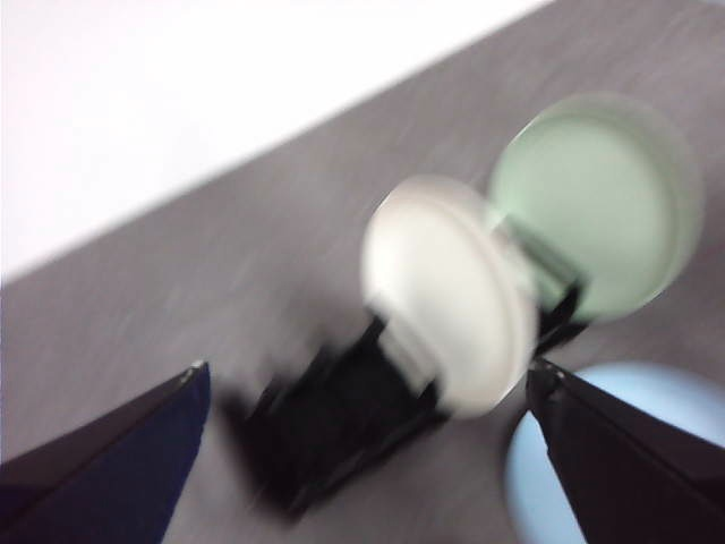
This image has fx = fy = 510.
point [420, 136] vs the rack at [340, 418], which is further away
point [420, 136]
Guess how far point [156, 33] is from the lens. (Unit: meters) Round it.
0.63 meters
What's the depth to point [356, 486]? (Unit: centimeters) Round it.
46 centimeters
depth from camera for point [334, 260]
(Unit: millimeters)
629 millimeters
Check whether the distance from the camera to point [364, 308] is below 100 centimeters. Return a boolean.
true
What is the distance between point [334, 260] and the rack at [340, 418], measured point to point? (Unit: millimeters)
217 millimeters
